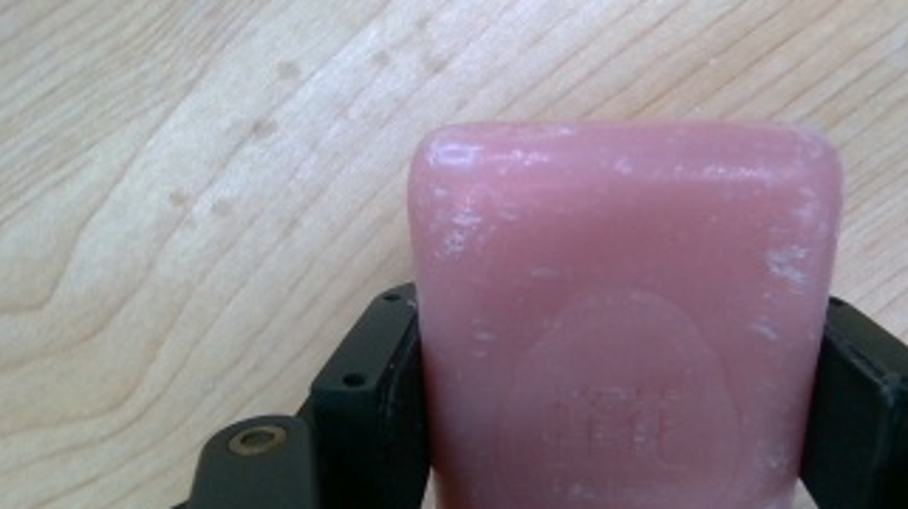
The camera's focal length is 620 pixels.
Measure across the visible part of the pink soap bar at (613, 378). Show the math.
Actual size ~ 4.9 cm
Edge pixels: (428, 378), (813, 378)
Size in pixels = 813 - 428 = 385 px
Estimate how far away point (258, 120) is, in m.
0.12
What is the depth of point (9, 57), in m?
0.11
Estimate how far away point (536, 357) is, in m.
0.07
